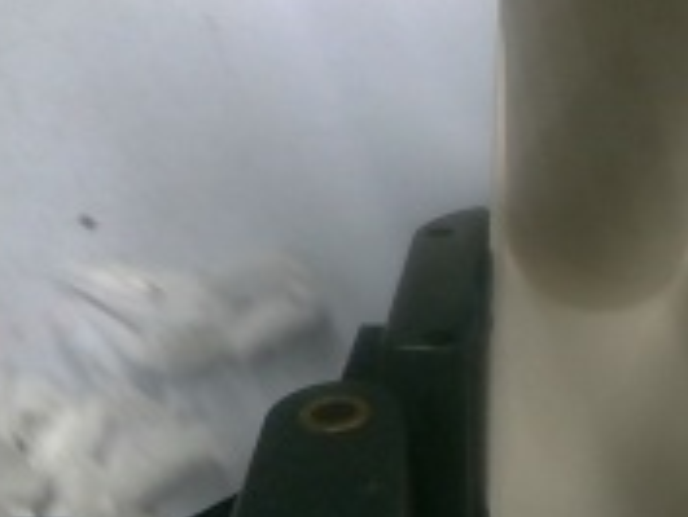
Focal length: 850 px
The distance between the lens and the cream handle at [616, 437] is 8 centimeters.
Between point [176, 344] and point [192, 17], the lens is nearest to point [176, 344].
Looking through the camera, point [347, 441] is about 7 centimeters away.
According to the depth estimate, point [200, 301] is 18 centimeters from the camera.
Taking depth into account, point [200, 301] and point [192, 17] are 8 centimeters apart.
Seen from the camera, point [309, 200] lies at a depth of 19 centimeters.
